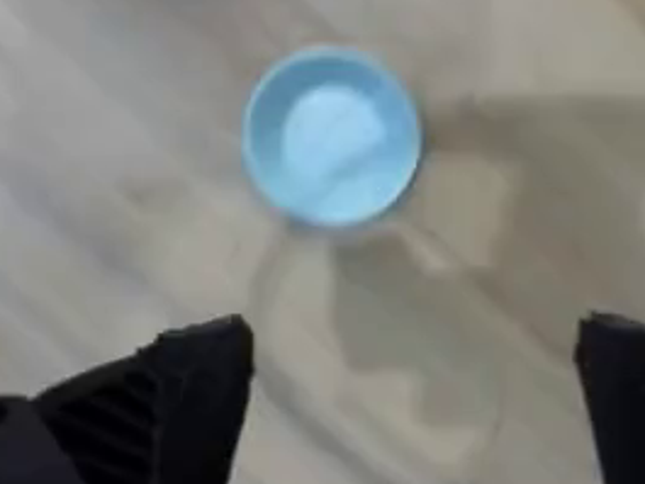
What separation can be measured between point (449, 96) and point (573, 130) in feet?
0.189

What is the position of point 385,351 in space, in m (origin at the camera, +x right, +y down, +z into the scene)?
(0.030, 0.052, 0.419)

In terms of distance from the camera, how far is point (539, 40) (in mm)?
387

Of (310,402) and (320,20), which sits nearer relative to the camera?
(320,20)

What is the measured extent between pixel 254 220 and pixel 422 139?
86mm

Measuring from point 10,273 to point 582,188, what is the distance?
10.60 inches

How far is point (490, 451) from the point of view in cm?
42.1

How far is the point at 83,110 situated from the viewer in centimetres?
41.7

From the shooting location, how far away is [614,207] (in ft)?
1.291

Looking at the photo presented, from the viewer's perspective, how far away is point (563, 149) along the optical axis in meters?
0.393

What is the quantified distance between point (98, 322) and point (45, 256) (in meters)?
0.039

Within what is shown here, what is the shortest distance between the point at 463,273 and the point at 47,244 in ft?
0.638

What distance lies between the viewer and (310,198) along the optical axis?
40.1cm

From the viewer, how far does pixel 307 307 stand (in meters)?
0.420

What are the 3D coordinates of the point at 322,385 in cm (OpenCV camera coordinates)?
(0.0, 6.9, 42.5)

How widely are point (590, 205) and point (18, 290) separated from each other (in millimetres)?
270

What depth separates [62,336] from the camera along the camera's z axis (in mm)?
437

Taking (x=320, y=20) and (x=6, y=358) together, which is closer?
(x=320, y=20)

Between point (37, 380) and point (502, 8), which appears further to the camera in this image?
point (37, 380)

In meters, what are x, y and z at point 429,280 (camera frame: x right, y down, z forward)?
(0.050, 0.018, 0.410)

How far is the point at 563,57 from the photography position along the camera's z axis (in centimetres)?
38.7
